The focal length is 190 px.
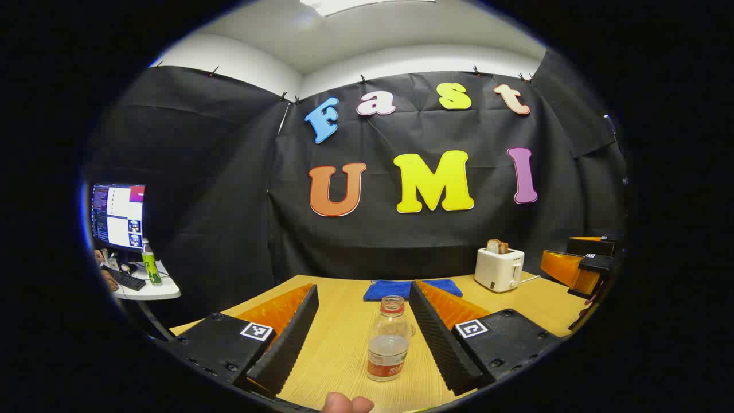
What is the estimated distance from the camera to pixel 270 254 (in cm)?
83.0

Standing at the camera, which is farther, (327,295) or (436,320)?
(327,295)

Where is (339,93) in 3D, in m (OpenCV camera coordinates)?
(-0.177, -0.874, 0.965)

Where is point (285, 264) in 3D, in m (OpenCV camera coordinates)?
(-0.415, 0.311, 0.833)

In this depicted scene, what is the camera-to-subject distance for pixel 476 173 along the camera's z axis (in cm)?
66.6

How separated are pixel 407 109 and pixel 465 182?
20.24 inches

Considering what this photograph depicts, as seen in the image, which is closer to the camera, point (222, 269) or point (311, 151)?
point (222, 269)

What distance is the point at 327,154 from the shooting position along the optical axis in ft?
2.872

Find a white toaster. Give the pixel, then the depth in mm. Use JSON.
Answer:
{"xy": [499, 268], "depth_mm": 448}

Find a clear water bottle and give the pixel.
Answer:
(387,338)

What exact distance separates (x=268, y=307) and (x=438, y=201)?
703 millimetres

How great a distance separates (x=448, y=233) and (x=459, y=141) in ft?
1.534

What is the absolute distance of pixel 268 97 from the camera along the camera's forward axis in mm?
913

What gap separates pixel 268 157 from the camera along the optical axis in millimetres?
902

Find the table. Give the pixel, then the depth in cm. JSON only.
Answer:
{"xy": [344, 344], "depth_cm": 29.2}

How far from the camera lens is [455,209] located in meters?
0.673

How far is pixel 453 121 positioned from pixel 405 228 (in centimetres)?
62.1

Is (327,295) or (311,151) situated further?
(311,151)

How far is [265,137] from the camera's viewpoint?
892 millimetres

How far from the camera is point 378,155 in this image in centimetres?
78.9

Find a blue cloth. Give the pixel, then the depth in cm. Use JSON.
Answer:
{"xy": [390, 288], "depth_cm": 56.8}
